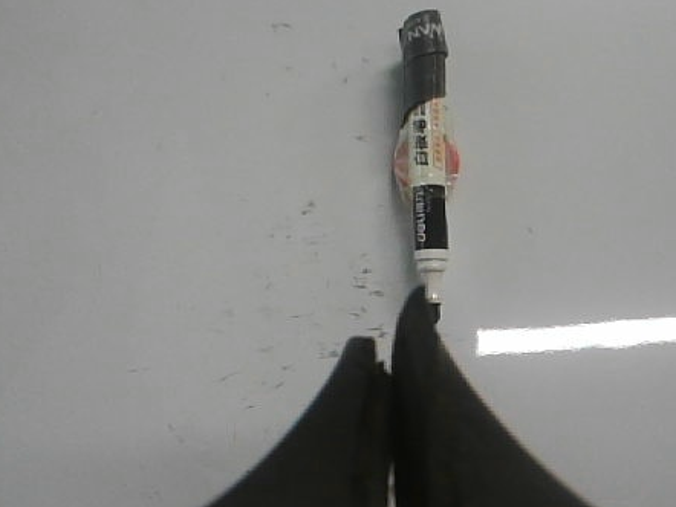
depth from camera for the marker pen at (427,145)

around 32.1cm

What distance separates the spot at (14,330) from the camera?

around 35.2cm

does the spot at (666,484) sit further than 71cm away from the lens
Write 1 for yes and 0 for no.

0

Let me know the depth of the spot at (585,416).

around 31.9cm

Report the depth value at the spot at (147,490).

around 33.4cm

